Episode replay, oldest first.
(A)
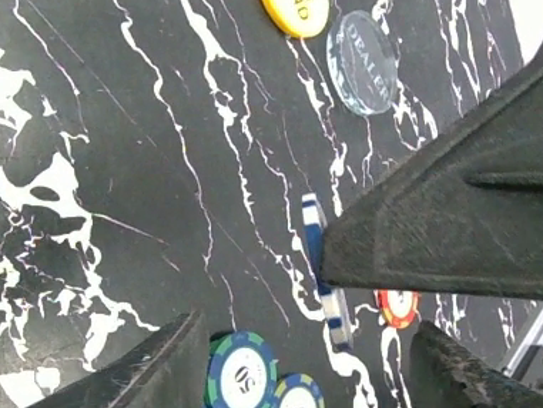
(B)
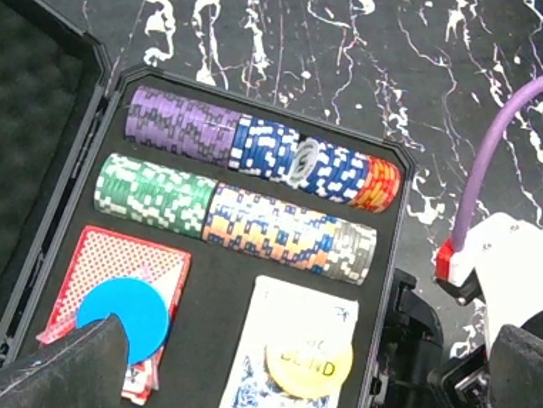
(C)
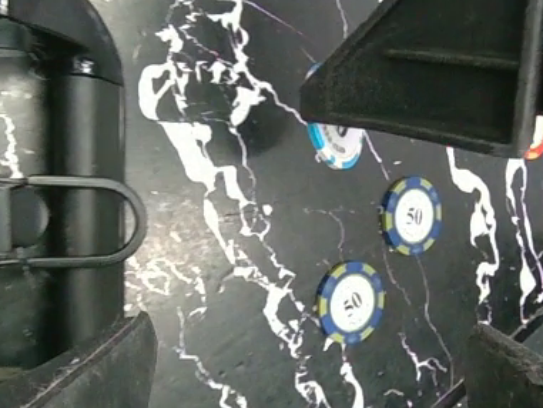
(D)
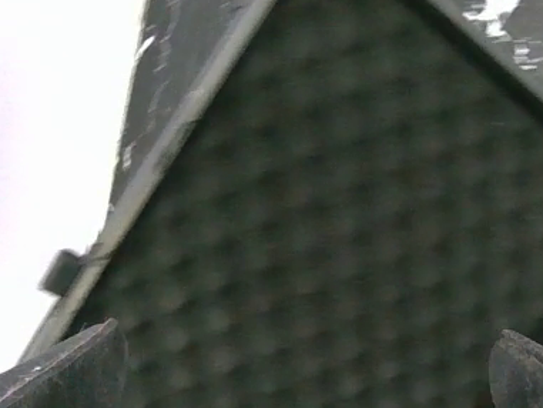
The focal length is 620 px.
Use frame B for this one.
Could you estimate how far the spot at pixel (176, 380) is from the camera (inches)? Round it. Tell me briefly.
Looks like 14 inches.

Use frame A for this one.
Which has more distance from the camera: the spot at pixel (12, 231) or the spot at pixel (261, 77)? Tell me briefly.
Probably the spot at pixel (261, 77).

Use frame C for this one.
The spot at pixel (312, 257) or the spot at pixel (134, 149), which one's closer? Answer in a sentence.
The closer one is the spot at pixel (134, 149).

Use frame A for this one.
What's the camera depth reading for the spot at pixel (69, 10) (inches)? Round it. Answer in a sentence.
It's 9 inches away.

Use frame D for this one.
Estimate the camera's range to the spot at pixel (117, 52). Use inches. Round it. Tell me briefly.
Roughly 19 inches from the viewpoint.

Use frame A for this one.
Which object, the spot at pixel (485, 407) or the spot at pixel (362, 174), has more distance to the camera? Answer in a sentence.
It's the spot at pixel (362, 174).

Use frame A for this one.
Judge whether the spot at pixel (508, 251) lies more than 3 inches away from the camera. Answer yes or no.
yes

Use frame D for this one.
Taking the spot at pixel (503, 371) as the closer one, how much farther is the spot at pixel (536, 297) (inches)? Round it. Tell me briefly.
6 inches more distance.

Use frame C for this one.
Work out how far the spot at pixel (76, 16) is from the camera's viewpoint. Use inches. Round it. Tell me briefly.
Depth: 8 inches.

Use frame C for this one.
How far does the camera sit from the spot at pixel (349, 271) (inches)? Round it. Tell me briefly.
Somewhere near 11 inches.

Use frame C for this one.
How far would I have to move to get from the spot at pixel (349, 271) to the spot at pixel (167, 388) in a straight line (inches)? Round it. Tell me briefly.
Straight line: 4 inches.

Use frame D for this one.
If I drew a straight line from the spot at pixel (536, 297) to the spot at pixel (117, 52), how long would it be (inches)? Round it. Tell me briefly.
About 14 inches.

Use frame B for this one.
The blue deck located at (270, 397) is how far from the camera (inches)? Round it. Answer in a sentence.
That's 14 inches.

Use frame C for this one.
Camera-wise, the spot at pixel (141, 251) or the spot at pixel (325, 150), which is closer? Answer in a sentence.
It's the spot at pixel (141, 251).

